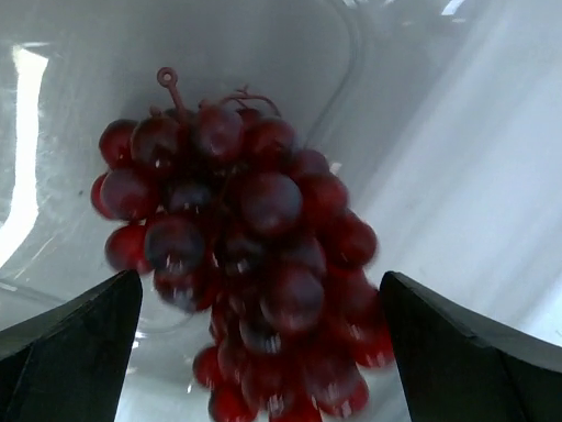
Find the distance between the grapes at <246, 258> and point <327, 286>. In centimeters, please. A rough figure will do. 3
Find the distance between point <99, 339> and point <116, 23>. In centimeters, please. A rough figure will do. 12
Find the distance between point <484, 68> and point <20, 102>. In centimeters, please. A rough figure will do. 20
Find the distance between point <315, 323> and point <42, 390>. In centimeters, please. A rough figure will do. 8
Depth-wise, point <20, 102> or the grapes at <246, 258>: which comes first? grapes at <246, 258>
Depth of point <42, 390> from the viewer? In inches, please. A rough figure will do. 3
